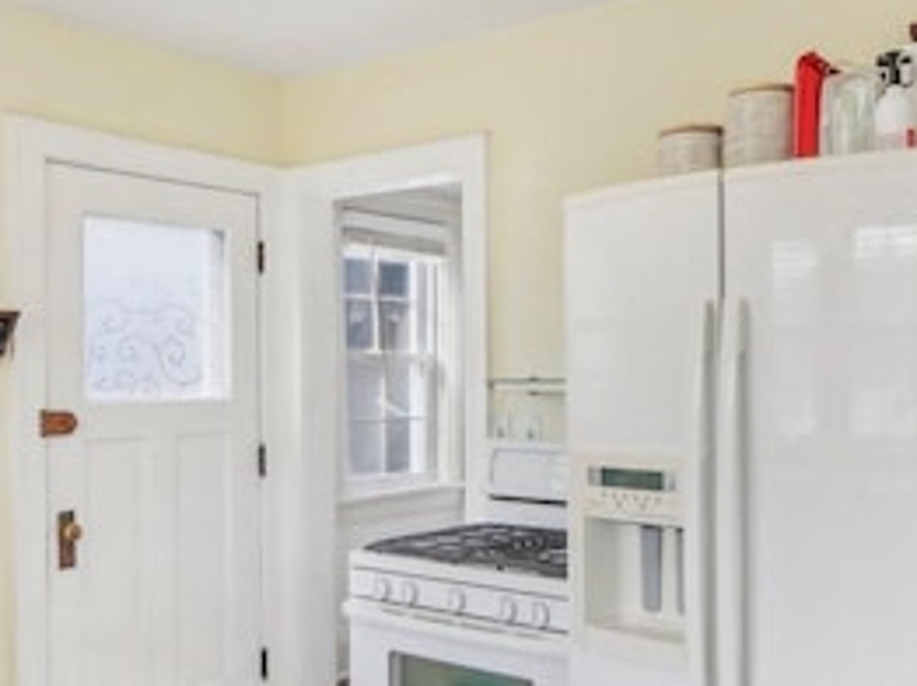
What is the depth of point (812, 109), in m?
2.19
